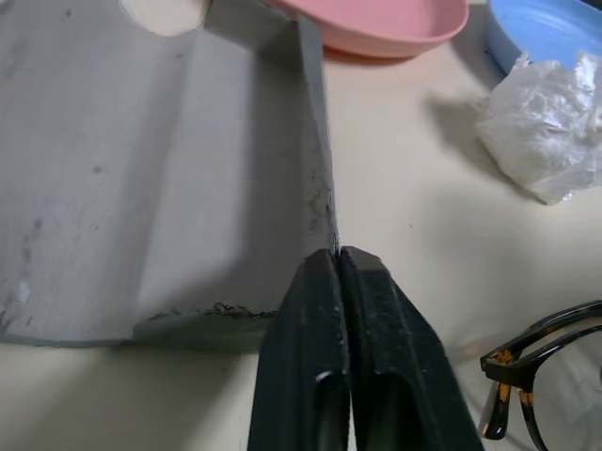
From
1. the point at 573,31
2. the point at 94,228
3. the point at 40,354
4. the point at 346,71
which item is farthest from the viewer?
the point at 573,31

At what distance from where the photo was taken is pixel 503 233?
0.179 metres

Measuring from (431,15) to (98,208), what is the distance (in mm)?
256

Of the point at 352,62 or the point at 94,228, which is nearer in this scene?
the point at 94,228

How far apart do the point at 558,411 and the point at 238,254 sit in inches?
5.05

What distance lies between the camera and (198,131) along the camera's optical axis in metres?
0.160

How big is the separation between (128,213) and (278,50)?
0.410ft

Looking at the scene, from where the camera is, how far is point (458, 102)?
0.757ft

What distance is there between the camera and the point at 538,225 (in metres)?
0.190

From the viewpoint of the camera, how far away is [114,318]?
11.1cm

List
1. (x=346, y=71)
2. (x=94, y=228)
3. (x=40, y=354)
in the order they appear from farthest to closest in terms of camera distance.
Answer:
(x=346, y=71), (x=94, y=228), (x=40, y=354)

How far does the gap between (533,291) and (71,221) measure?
7.27 inches

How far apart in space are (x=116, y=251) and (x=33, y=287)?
0.081ft

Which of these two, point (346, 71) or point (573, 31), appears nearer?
point (346, 71)

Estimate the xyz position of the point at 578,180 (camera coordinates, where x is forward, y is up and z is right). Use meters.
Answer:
(0.188, 0.024, 0.141)

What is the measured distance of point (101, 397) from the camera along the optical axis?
95mm

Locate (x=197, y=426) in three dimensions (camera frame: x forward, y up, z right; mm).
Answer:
(99, -53, -28)

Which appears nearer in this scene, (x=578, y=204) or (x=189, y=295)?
(x=189, y=295)

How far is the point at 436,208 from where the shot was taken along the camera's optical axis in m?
0.174

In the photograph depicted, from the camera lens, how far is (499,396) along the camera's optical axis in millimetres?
127

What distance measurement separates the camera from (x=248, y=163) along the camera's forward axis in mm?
157

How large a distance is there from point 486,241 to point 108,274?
0.156m

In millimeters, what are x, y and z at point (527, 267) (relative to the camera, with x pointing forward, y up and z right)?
(170, -18, 104)
